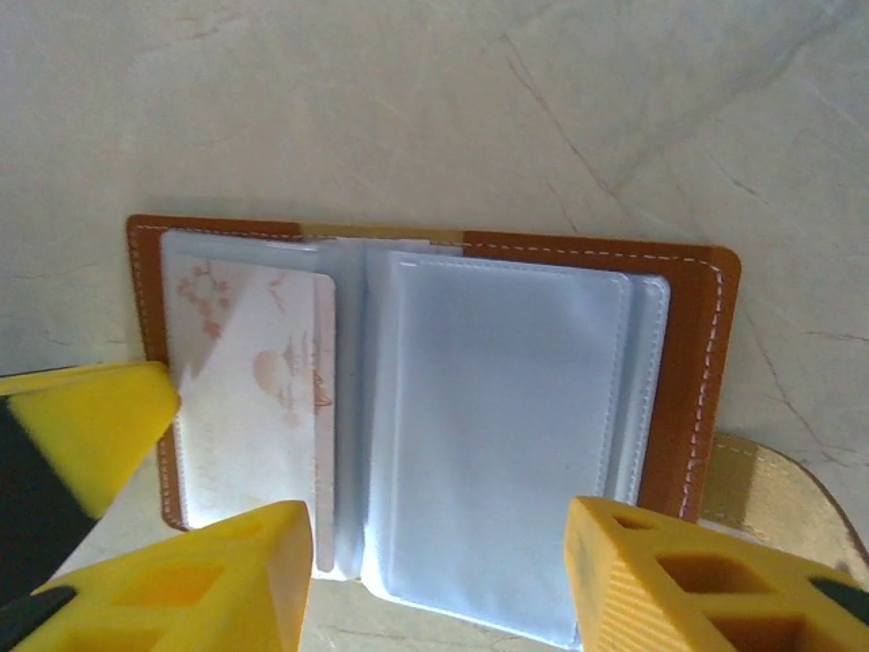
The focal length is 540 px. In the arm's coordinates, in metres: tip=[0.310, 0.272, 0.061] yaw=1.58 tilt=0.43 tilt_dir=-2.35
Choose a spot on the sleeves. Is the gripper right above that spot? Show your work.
Sleeves: pixel (503, 435)
Spot straight below the gripper: (484, 450)
Offset right in the image ≈ 0.005 m
Offset up in the image ≈ 0.005 m
Image right, in the arm's axes = (cos(yaw), sin(yaw)) = (cos(1.58), sin(1.58)) = (-0.009, 1.000)
Image up, in the arm's axes = (-sin(yaw), cos(yaw)) = (-1.000, -0.009)
Move = offset right × image right + offset up × image up = 0.005 × (-0.009, 1.000) + 0.005 × (-1.000, -0.009) = (-0.005, 0.005) m
Target = tip + move = (0.310, 0.272) + (-0.005, 0.005) = (0.305, 0.277) m
Distance to move = √((-0.005)² + 0.005²) = 0.007 m
Lined up (within 0.02 m)? 0.007 < 0.02, so yes
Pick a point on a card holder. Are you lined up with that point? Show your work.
Card holder: pixel (698, 367)
Spot straight below the gripper: (484, 450)
Offset right in the image ≈ 0.046 m
Offset up in the image ≈ 0.022 m
Image right, in the arm's axes = (cos(yaw), sin(yaw)) = (cos(1.58), sin(1.58)) = (-0.009, 1.000)
Image up, in the arm's axes = (-sin(yaw), cos(yaw)) = (-1.000, -0.009)
Move = offset right × image right + offset up × image up = 0.046 × (-0.009, 1.000) + 0.022 × (-1.000, -0.009) = (-0.022, 0.046) m
Target = tip + move = (0.310, 0.272) + (-0.022, 0.046) = (0.288, 0.318) m
Distance to move = √((-0.022)² + 0.046²) = 0.051 m
Lined up (within 0.02 m)? 0.051 ≥ 0.02, so no
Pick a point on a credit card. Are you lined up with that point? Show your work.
Credit card: pixel (258, 409)
Spot straight below the gripper: (484, 450)
Offset right in the image ≈ -0.063 m
Offset up in the image ≈ 0.005 m
Image right, in the arm's axes = (cos(yaw), sin(yaw)) = (cos(1.58), sin(1.58)) = (-0.009, 1.000)
Image up, in the arm's axes = (-sin(yaw), cos(yaw)) = (-1.000, -0.009)
Move = offset right × image right + offset up × image up = -0.063 × (-0.009, 1.000) + 0.005 × (-1.000, -0.009) = (-0.004, -0.063) m
Target = tip + move = (0.310, 0.272) + (-0.004, -0.063) = (0.306, 0.209) m
Distance to move = √((-0.004)² + (-0.063)²) = 0.063 m
Lined up (within 0.02 m)? 0.063 ≥ 0.02, so no
